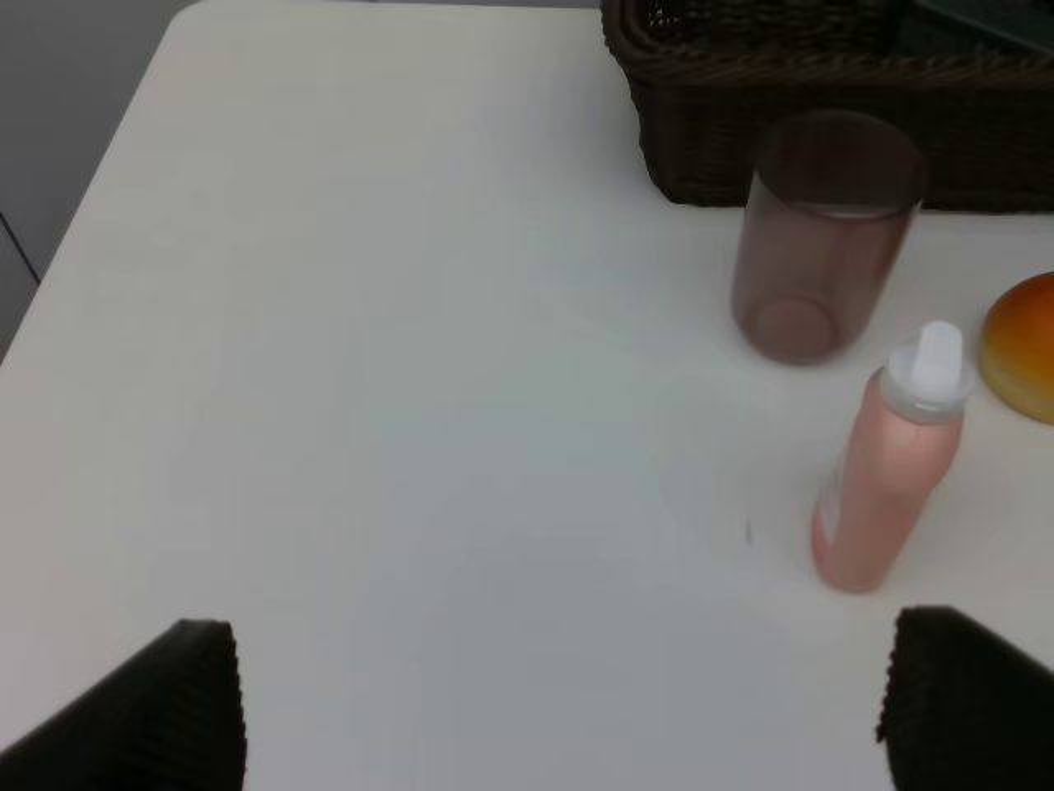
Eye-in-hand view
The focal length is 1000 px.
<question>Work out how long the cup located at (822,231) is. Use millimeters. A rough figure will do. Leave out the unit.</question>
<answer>112</answer>
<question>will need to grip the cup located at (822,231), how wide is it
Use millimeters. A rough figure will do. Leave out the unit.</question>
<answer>62</answer>
